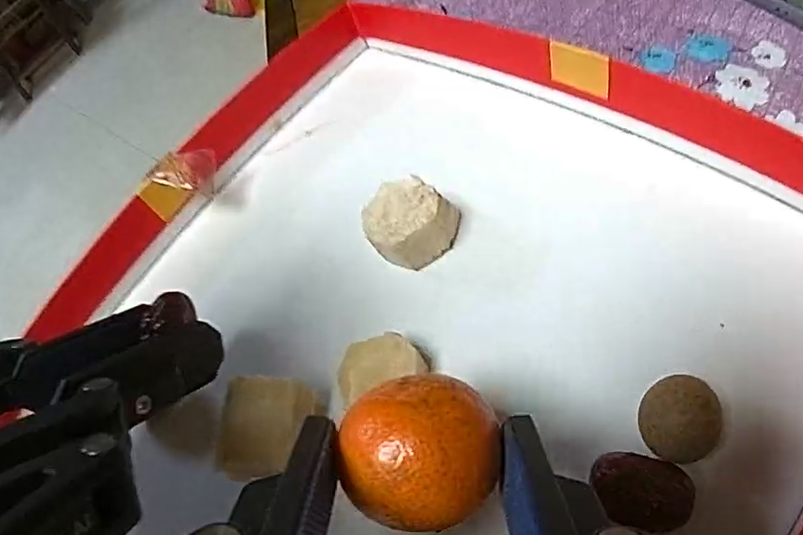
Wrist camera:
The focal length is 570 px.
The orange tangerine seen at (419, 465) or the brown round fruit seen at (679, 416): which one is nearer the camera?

That's the orange tangerine.

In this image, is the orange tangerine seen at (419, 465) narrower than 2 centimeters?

No

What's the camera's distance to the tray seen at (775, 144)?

Maybe 15.0 centimeters.

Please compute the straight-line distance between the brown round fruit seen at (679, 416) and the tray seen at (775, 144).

Looks like 9.4 centimeters.

